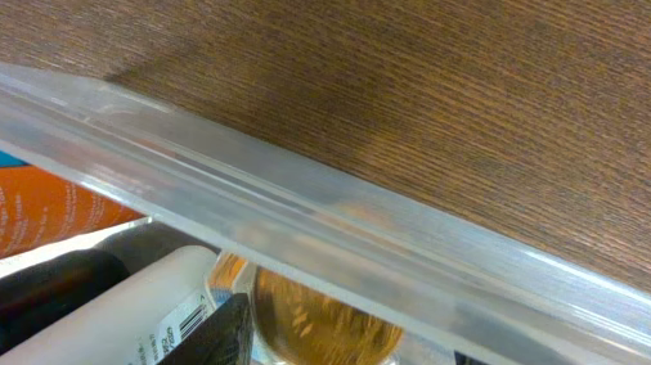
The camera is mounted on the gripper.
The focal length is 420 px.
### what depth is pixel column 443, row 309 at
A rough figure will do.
It's 5 inches away.

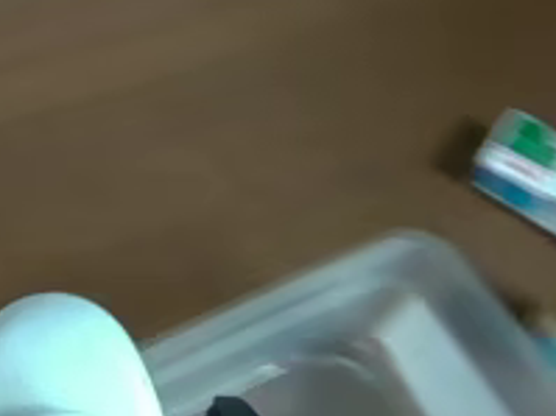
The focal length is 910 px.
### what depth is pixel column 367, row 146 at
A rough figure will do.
It's 23 inches away.

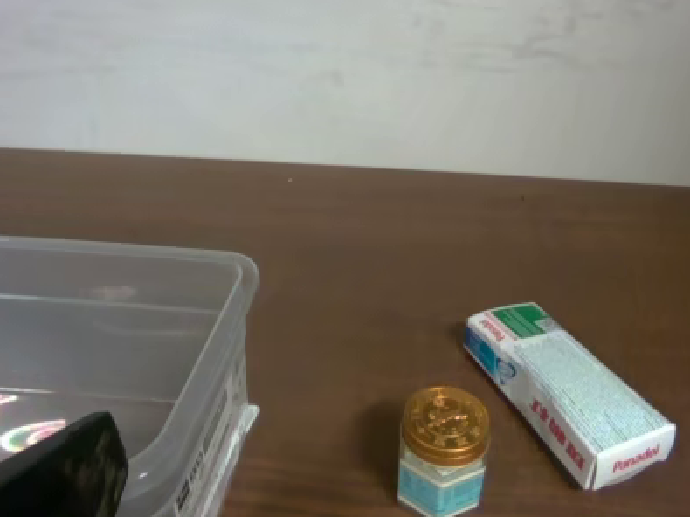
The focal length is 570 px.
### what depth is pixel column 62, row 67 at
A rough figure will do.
It's 24 inches away.

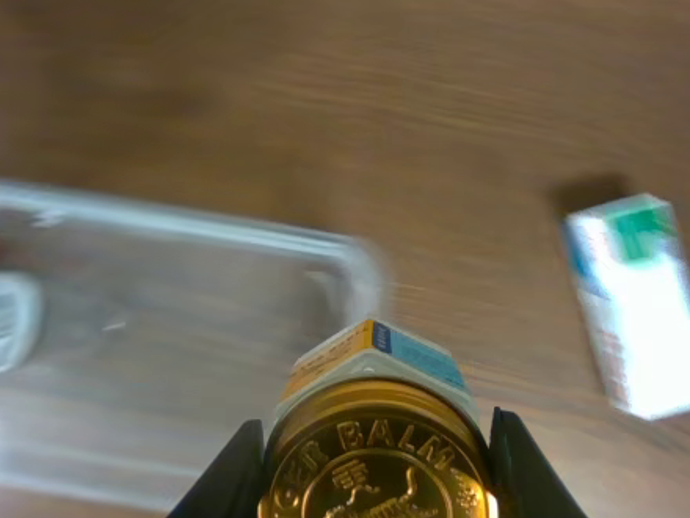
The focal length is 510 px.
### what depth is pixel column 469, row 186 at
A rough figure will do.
It's 13 inches away.

